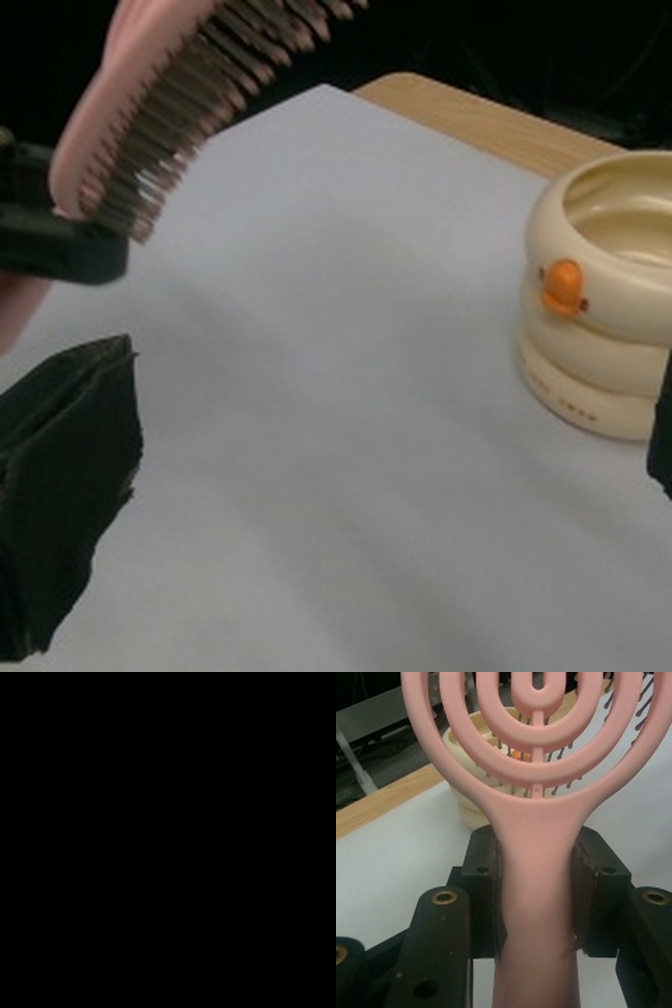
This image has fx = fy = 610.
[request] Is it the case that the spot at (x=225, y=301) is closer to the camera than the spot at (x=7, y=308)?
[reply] Nope
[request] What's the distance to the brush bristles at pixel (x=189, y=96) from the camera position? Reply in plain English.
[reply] It's roughly 0.147 m from the lens.
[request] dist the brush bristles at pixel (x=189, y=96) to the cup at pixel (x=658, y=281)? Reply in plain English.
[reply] 0.170 m
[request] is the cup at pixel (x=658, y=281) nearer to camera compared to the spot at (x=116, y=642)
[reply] Yep
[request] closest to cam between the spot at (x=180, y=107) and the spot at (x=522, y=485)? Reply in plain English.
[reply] The spot at (x=180, y=107) is the nearer one.
